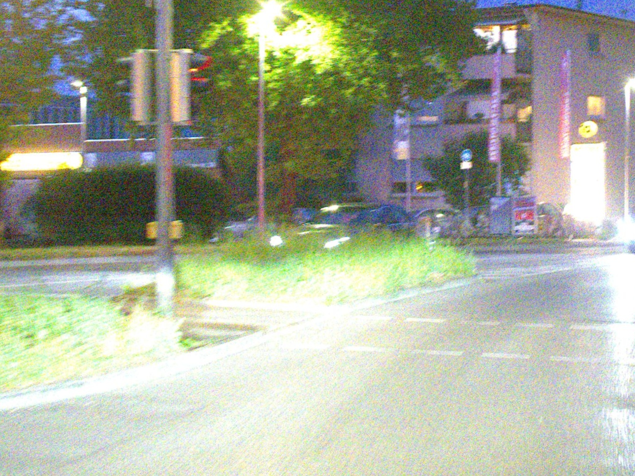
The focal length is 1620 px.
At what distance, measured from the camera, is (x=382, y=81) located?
4311 centimetres

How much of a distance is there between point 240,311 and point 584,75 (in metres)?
42.8

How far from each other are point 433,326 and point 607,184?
4477 centimetres

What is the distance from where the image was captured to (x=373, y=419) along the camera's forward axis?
1104 centimetres

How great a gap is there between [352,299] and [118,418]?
10.6 metres

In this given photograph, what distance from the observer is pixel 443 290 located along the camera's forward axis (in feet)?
81.0

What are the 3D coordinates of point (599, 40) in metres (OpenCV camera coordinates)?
(12.83, -8.95, 73.54)

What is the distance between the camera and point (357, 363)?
47.3 feet

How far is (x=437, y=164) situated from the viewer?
73608 millimetres

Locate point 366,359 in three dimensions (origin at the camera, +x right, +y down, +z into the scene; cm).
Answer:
(44, 110, 1474)

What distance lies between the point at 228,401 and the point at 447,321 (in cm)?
782

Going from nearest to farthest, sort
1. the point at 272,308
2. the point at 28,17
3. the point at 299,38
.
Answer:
the point at 272,308
the point at 28,17
the point at 299,38

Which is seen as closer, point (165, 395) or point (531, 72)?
point (165, 395)

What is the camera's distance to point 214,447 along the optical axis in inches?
382

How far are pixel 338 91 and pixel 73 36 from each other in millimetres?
9013

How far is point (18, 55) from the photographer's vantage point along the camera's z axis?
34273 mm

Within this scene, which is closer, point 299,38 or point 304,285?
point 304,285

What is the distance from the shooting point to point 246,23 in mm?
40978

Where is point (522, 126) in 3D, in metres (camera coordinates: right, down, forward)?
(8.09, -4.36, 63.84)

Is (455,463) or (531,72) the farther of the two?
(531,72)

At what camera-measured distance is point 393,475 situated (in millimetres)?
8897

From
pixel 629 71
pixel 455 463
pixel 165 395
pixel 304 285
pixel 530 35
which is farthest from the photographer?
pixel 629 71

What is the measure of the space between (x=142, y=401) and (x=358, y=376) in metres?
2.51
